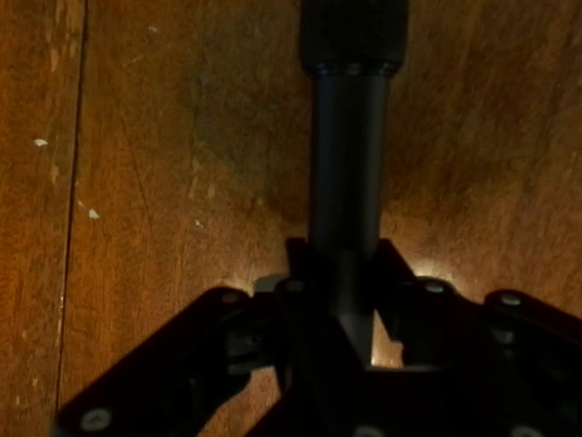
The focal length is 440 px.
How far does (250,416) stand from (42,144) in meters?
0.167

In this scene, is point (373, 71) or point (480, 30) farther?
point (480, 30)

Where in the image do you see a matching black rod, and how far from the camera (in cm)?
[347, 158], 15.3 cm

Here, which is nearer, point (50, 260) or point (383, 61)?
point (383, 61)

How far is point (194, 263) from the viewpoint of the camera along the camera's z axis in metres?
0.208

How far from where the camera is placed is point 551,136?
19.7cm

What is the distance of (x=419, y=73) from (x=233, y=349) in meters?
0.139

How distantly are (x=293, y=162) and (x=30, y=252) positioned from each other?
13.4 centimetres

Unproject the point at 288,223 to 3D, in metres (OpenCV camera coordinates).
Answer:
(-0.001, 0.002, 0.204)

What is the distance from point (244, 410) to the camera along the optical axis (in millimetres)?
226

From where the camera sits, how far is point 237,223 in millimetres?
204

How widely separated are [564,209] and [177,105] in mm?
175

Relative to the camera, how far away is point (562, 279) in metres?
0.212

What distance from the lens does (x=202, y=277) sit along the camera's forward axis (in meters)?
0.209

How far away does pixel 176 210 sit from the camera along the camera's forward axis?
20.2cm

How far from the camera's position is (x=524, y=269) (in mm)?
211

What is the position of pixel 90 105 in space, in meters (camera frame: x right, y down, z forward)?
(-0.089, -0.050, 0.191)

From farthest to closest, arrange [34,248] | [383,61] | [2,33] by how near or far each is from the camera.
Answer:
[34,248] > [2,33] > [383,61]
